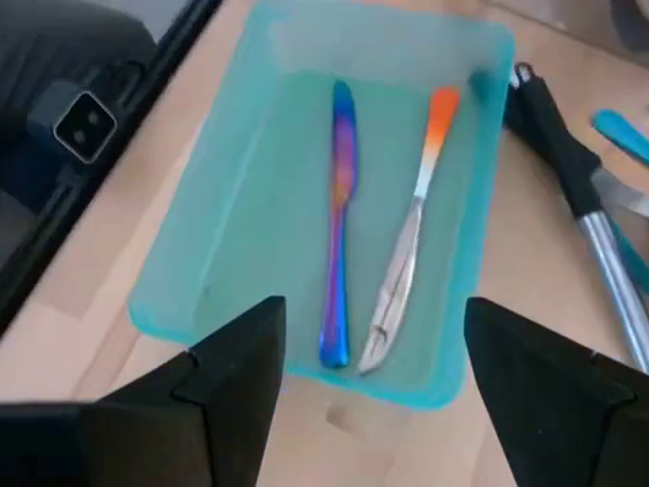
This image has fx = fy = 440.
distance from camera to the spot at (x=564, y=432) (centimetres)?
approximately 6.7cm
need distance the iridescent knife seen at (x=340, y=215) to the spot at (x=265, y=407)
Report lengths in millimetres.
approximately 244mm
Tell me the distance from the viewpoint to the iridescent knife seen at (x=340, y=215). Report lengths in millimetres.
approximately 324mm
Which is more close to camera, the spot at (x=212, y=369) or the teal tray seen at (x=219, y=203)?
the spot at (x=212, y=369)
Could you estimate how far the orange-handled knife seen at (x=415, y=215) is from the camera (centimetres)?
approximately 32.0cm
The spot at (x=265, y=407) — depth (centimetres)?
approximately 8.8cm
